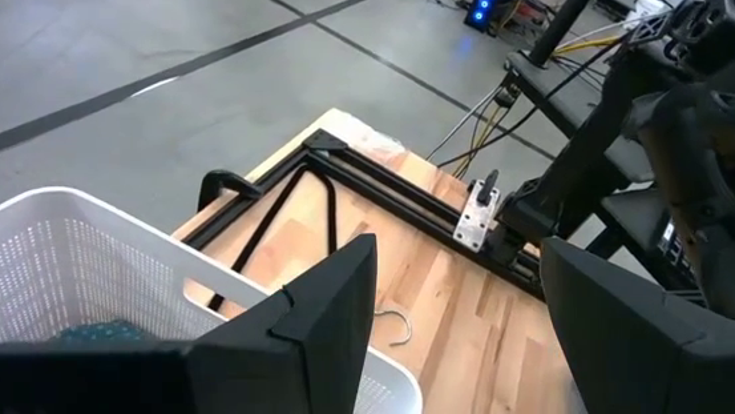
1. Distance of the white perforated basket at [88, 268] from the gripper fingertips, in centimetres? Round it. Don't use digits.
Forty-two centimetres
